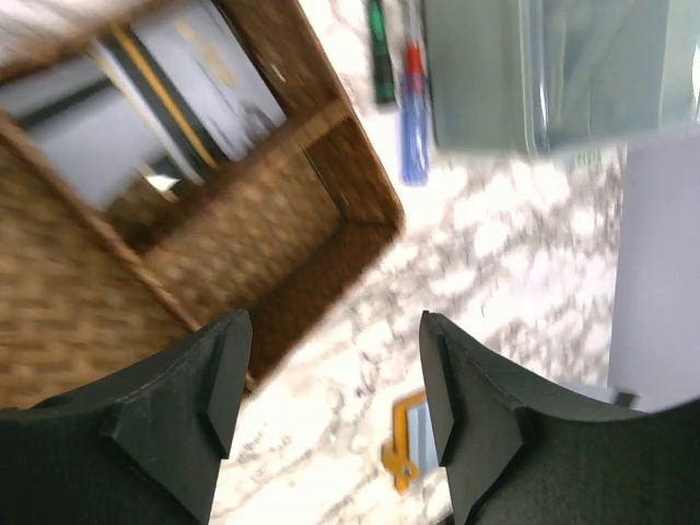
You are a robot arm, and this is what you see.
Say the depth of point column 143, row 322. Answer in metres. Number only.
0.274
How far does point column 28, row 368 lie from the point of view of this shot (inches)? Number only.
9.4
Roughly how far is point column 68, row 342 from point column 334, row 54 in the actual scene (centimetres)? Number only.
27.6
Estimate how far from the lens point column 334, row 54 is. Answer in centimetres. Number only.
33.7
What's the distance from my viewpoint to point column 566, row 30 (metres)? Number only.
0.294
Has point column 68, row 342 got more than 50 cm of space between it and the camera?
no
